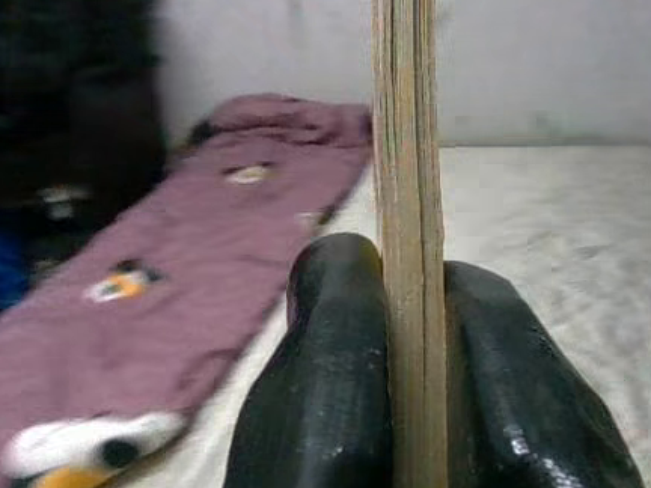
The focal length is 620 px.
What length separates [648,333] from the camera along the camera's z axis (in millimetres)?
774

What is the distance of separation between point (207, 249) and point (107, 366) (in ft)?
1.041

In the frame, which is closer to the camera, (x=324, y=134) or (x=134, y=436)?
(x=134, y=436)

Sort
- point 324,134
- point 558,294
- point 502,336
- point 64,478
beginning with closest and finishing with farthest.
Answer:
1. point 502,336
2. point 64,478
3. point 558,294
4. point 324,134

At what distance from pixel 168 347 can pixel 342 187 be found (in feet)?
1.887

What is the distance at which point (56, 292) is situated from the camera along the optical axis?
1.012 m

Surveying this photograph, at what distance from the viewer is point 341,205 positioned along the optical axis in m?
1.252

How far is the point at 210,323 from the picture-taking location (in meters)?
0.874

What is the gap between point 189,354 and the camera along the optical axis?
800 mm

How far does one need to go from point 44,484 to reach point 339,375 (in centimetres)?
64.7

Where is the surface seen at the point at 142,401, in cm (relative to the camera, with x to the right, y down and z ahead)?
(-21.2, 18.3, 73.3)

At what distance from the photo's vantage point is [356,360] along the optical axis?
66 mm

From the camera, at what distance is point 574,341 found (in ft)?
2.546

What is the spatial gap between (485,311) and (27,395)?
0.817 meters

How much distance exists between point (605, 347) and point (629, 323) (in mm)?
67

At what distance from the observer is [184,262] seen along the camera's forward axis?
1.042 m

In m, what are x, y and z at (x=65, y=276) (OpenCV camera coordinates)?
(-0.434, 0.054, 1.060)

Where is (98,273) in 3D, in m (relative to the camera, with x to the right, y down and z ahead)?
(-0.379, 0.049, 1.058)

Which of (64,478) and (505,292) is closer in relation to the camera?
(505,292)

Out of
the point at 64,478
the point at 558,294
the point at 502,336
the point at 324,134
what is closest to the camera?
the point at 502,336

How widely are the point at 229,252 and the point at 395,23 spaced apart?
987 millimetres

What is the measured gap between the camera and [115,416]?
0.713 meters

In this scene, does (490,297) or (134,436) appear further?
(134,436)
